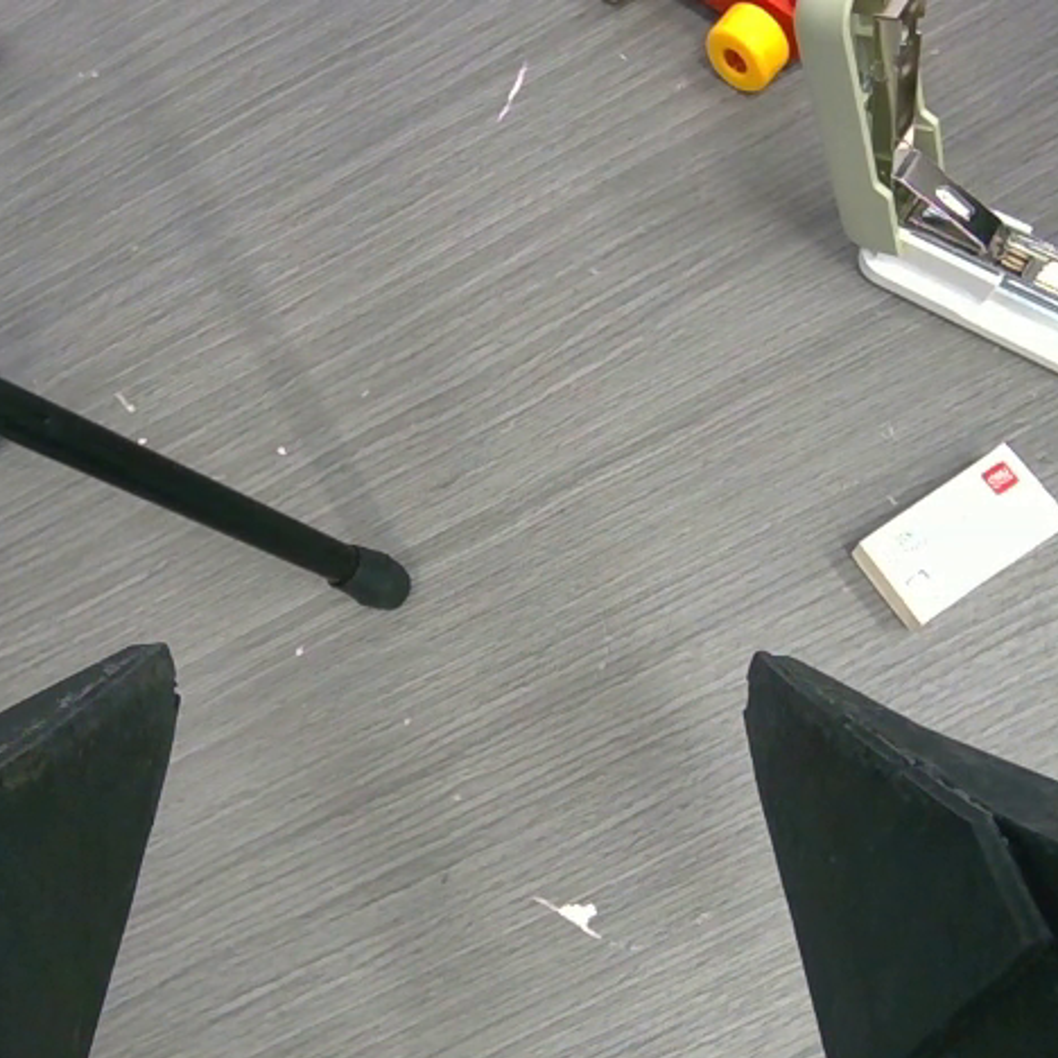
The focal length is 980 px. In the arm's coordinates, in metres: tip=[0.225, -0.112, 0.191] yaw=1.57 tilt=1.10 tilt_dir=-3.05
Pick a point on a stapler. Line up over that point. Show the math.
Stapler: at (950, 254)
Going straight down, the gripper lands at: (558, 718)
Error right in the picture ~ 0.127 m
Error up in the picture ~ 0.138 m
Picture right, in the arm's axes = (cos(yaw), sin(yaw)) = (cos(1.57), sin(1.57)) = (0.001, 1.000)
Picture up, in the arm's axes = (-sin(yaw), cos(yaw)) = (-1.000, 0.001)
Move = error right * picture right + error up * picture up = 0.127 * (0.001, 1.000) + 0.138 * (-1.000, 0.001) = (-0.138, 0.127) m
Target = tip + move = (0.225, -0.112) + (-0.138, 0.127) = (0.087, 0.015) m
Length of the move = sqrt((-0.138)**2 + 0.127**2) = 0.188 m
Lined up before moving (within 0.02 m)? 0.188 >= 0.02, so no
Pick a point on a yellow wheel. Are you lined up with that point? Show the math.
Yellow wheel: at (758, 57)
Going straight down, the gripper lands at: (558, 718)
Error right in the picture ~ 0.075 m
Error up in the picture ~ 0.220 m
Picture right, in the arm's axes = (cos(yaw), sin(yaw)) = (cos(1.57), sin(1.57)) = (0.001, 1.000)
Picture up, in the arm's axes = (-sin(yaw), cos(yaw)) = (-1.000, 0.001)
Move = error right * picture right + error up * picture up = 0.075 * (0.001, 1.000) + 0.220 * (-1.000, 0.001) = (-0.220, 0.075) m
Target = tip + move = (0.225, -0.112) + (-0.220, 0.075) = (0.005, -0.037) m
Length of the move = sqrt((-0.220)**2 + 0.075**2) = 0.232 m
Lined up (within 0.02 m)? 0.232 >= 0.02, so no
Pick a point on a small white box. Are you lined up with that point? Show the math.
Small white box: at (970, 530)
Going straight down, the gripper lands at: (558, 718)
Error right in the picture ~ 0.128 m
Error up in the picture ~ 0.055 m
Picture right, in the arm's axes = (cos(yaw), sin(yaw)) = (cos(1.57), sin(1.57)) = (0.001, 1.000)
Picture up, in the arm's axes = (-sin(yaw), cos(yaw)) = (-1.000, 0.001)
Move = error right * picture right + error up * picture up = 0.128 * (0.001, 1.000) + 0.055 * (-1.000, 0.001) = (-0.055, 0.128) m
Target = tip + move = (0.225, -0.112) + (-0.055, 0.128) = (0.170, 0.016) m
Length of the move = sqrt((-0.055)**2 + 0.128**2) = 0.139 m
Lined up (within 0.02 m)? 0.139 >= 0.02, so no
